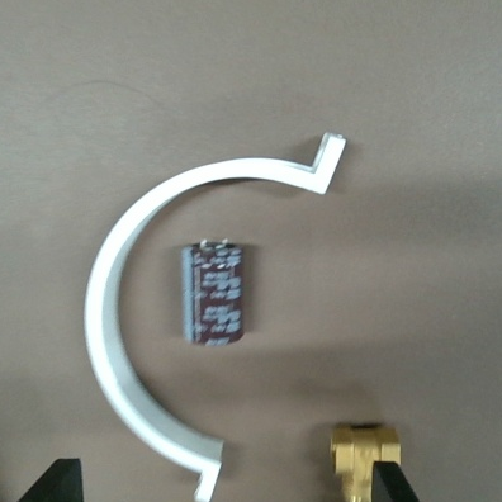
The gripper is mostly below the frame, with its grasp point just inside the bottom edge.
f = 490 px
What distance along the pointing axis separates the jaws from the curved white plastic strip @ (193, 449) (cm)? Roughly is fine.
approximately 10cm
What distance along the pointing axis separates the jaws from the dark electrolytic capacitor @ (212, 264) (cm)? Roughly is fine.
approximately 7cm
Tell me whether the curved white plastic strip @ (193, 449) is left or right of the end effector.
left
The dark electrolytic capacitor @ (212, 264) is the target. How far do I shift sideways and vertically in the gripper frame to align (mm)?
11mm left; 74mm up
